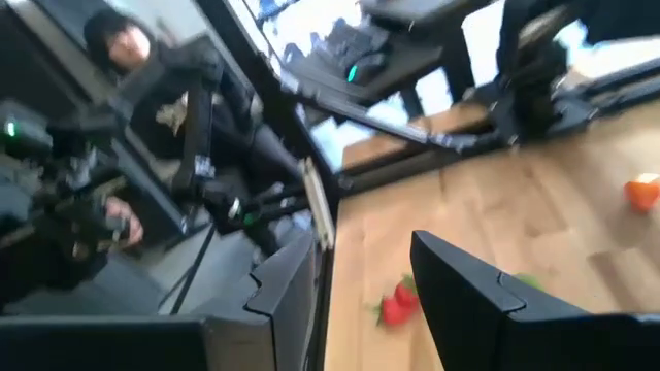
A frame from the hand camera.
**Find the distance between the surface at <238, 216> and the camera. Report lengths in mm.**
roughly 697 mm

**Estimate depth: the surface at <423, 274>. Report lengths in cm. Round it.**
roughly 9 cm

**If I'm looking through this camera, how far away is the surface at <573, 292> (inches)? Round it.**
roughly 13 in

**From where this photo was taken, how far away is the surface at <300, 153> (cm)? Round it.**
roughly 56 cm

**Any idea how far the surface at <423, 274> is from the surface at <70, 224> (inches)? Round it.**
roughly 20 in

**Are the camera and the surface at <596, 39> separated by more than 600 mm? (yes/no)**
no

